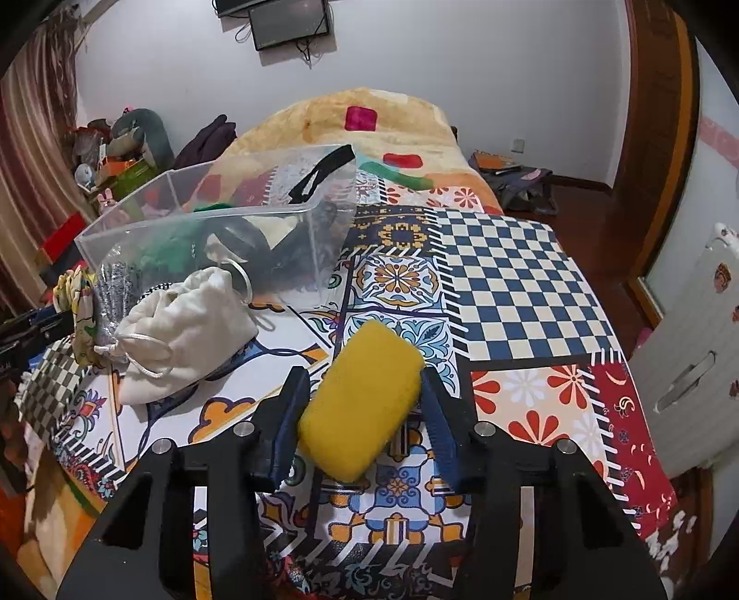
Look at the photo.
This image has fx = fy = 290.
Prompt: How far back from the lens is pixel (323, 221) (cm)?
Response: 16

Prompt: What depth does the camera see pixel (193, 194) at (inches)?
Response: 12

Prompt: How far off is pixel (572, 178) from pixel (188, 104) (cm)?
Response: 259

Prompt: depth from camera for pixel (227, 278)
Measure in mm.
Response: 153

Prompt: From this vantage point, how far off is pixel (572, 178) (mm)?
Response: 1461

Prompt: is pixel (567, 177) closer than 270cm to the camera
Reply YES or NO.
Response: YES.

